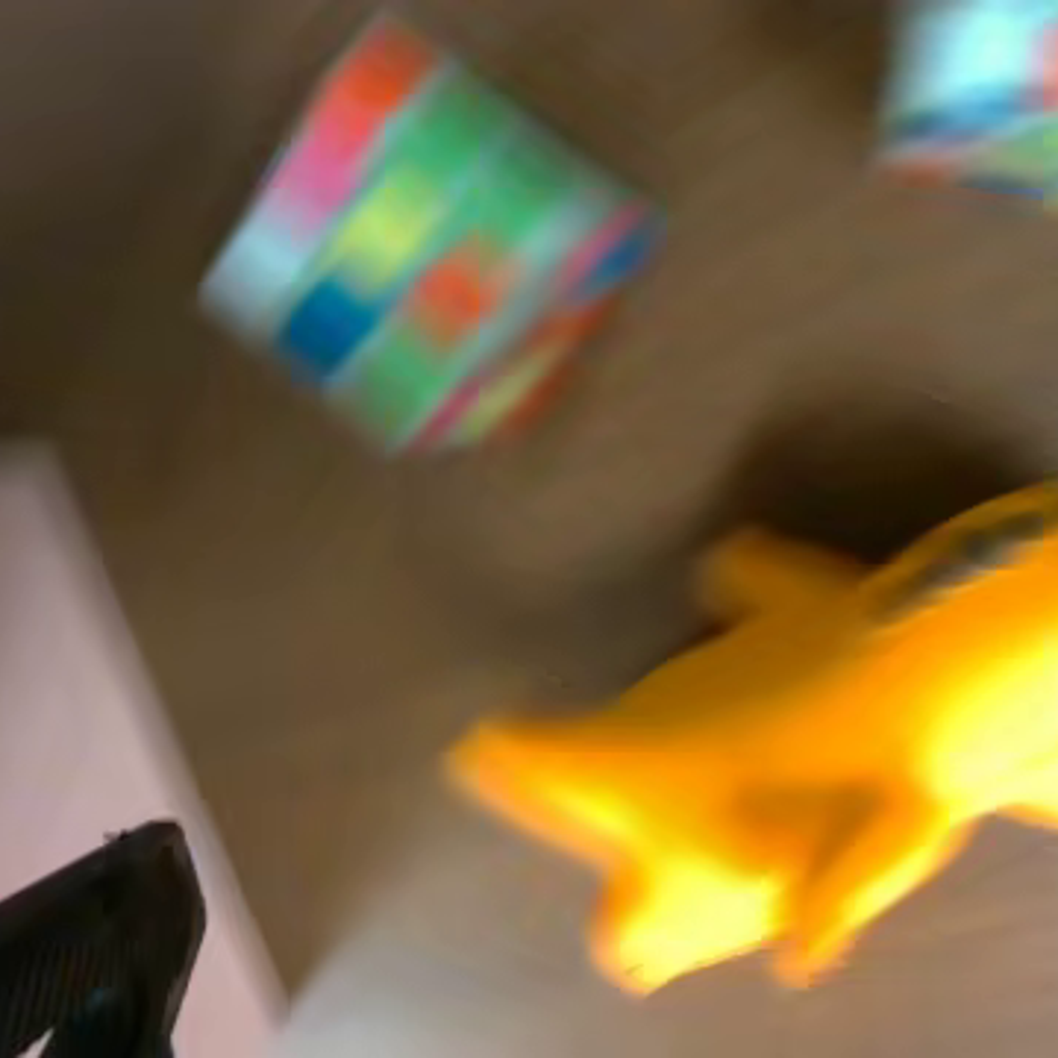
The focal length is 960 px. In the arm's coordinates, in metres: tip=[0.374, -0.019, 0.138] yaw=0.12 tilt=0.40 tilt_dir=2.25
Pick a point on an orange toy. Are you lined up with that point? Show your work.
Orange toy: at (1015, 674)
Going straight down, the gripper lands at: (772, 654)
Error right in the image ≈ 0.046 m
Error up in the image ≈ 0.002 m
Image right, in the arm's axes = (cos(yaw), sin(yaw)) = (cos(0.12), sin(0.12)) = (0.993, 0.120)
Image up, in the arm's axes = (-sin(yaw), cos(yaw)) = (-0.120, 0.993)
Move = error right × image right + error up × image up = 0.046 × (0.993, 0.120) + 0.002 × (-0.120, 0.993) = (0.045, 0.008) m
Goal = tip + move = (0.374, -0.019) + (0.045, 0.008) = (0.419, -0.011) m
Distance to move = √(0.045² + 0.008²) = 0.046 m
Lined up (within 0.02 m)? 0.046 ≥ 0.02, so no
